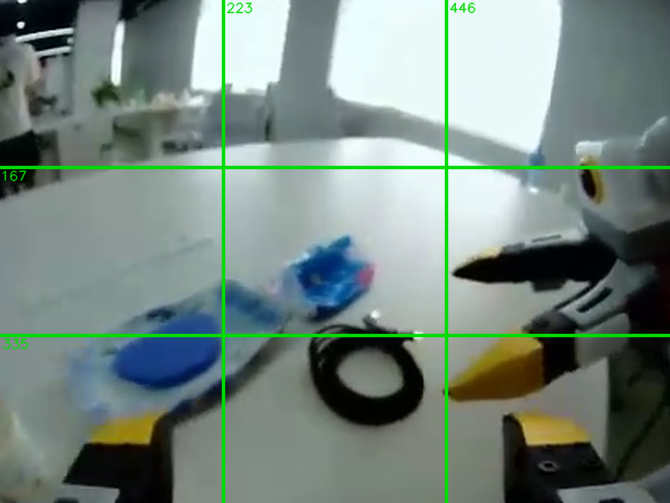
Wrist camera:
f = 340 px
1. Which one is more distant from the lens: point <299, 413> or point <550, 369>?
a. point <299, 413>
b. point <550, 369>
a.
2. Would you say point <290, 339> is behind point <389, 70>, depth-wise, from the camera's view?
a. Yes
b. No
b.
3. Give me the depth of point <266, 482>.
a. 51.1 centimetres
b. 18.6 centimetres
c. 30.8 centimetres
b.
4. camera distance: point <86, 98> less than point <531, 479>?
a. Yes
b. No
b.
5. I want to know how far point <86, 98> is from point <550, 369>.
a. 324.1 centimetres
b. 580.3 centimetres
b.
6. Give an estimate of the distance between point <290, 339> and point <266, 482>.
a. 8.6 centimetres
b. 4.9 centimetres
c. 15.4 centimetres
c.
